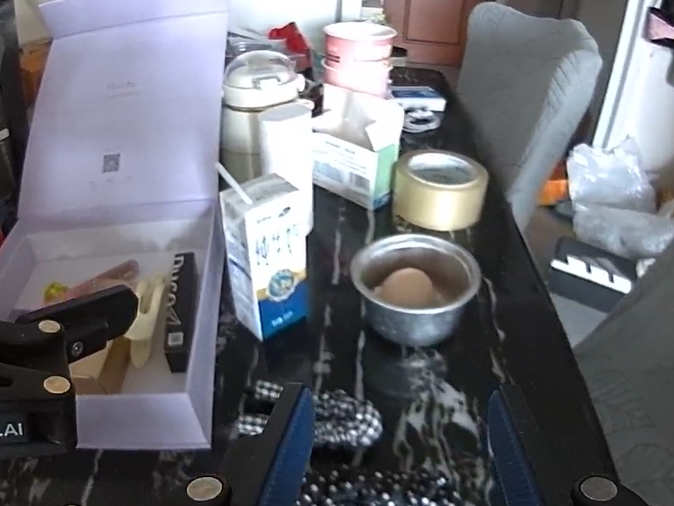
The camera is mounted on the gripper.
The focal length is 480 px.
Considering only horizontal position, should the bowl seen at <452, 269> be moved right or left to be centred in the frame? left
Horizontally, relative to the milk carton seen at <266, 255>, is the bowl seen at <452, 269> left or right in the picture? right
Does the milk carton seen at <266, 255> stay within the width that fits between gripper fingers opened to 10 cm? Yes.
